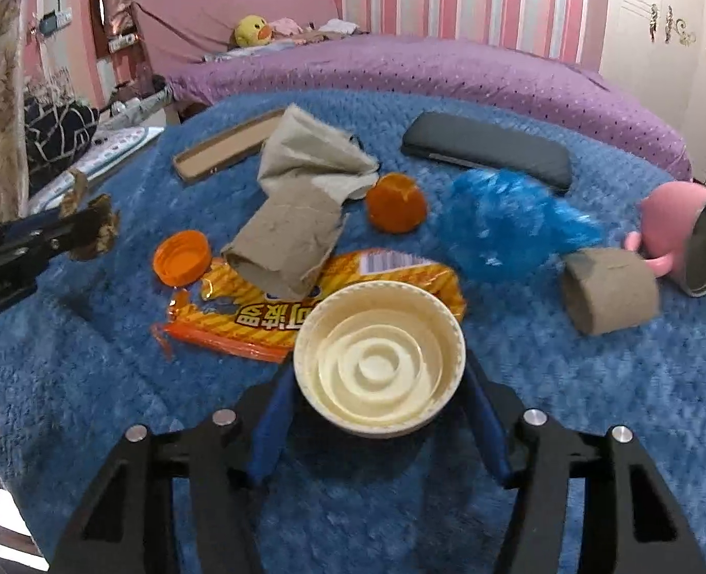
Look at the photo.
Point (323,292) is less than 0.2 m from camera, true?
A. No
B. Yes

B

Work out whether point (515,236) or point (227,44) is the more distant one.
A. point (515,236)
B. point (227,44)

B

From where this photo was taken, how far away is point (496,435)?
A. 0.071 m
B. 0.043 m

A

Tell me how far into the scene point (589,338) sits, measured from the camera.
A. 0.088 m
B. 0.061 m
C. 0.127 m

C

